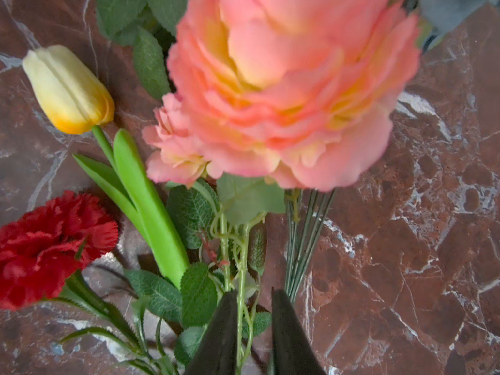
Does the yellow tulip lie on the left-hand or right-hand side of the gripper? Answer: left
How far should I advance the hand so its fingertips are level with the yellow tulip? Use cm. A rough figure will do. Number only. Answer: 6
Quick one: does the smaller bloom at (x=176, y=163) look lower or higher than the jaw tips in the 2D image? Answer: higher
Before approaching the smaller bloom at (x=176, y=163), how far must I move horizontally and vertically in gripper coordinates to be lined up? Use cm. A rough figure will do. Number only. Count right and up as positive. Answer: (-4, 5)
